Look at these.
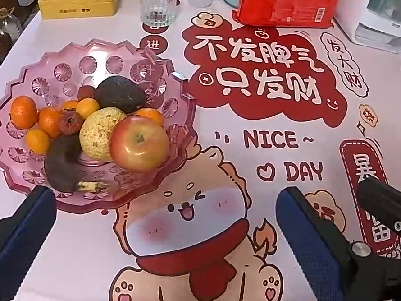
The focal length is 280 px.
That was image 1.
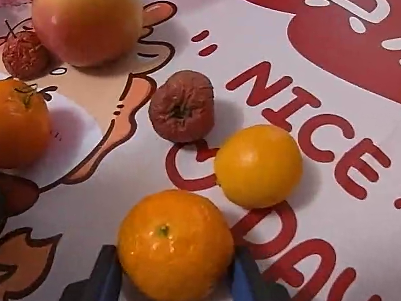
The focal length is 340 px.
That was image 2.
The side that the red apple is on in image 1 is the left.
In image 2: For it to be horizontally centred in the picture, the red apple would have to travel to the right.
